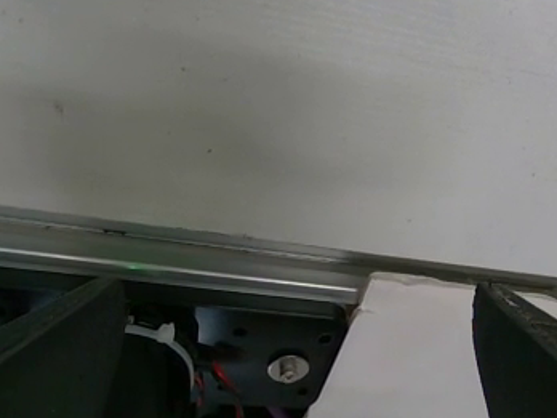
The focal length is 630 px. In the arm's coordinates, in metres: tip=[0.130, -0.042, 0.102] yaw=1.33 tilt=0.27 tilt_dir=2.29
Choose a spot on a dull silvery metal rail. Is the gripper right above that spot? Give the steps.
Dull silvery metal rail: pixel (60, 244)
Where the gripper would land: (262, 111)
Gap right in the image ≈ -0.083 m
Gap up in the image ≈ -0.054 m
Image right, in the arm's axes = (cos(yaw), sin(yaw)) = (cos(1.33), sin(1.33)) = (0.238, 0.971)
Image up, in the arm's axes = (-sin(yaw), cos(yaw)) = (-0.971, 0.238)
Move = gap right × image right + gap up × image up = -0.083 × (0.238, 0.971) + (-0.054) × (-0.971, 0.238) = (0.033, -0.093) m
New position = tip + move = (0.130, -0.042) + (0.033, -0.093) = (0.163, -0.135) m
Distance to move = √(0.033² + (-0.093)²) = 0.099 m
Lined up (within 0.02 m)? 0.099 ≥ 0.02, so no
